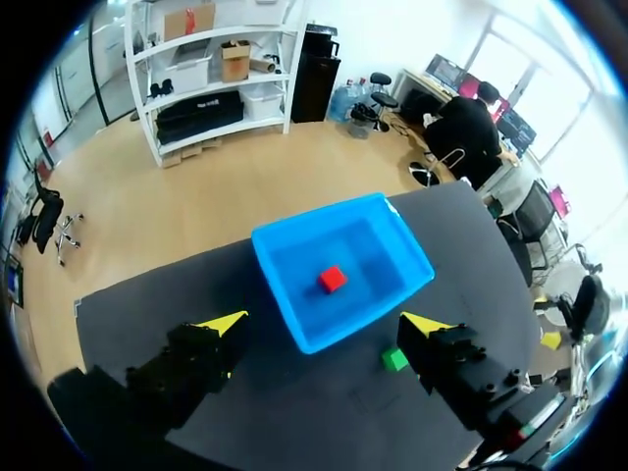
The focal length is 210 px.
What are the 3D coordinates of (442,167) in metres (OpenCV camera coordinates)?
(1.296, -0.795, 1.891)

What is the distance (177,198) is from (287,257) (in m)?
1.24

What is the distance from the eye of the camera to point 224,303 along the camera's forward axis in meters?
0.27

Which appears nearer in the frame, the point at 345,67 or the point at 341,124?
the point at 345,67

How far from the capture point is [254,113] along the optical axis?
1.30m

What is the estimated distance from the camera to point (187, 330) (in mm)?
71

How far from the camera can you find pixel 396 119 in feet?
7.24

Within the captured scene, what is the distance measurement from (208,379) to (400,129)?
2634mm

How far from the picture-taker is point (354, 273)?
0.33 m

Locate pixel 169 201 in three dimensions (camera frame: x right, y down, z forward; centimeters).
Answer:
(-102.1, -25.4, 107.4)

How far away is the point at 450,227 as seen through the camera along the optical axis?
0.45 metres

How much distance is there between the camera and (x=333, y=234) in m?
0.35

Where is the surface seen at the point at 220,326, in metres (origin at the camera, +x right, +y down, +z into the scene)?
(-0.049, 0.041, 0.083)

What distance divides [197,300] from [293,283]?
154mm

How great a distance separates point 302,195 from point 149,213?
107.0cm

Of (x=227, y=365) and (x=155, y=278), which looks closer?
(x=227, y=365)

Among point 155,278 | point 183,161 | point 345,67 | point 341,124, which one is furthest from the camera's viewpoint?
point 341,124

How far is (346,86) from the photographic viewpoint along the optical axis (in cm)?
154.9

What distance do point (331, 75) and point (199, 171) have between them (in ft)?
4.28

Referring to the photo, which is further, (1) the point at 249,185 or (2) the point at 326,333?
(1) the point at 249,185

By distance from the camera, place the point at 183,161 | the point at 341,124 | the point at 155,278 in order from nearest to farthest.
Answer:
1. the point at 155,278
2. the point at 183,161
3. the point at 341,124

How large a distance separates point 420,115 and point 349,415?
2.96 metres

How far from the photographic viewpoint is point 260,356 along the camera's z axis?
246 millimetres
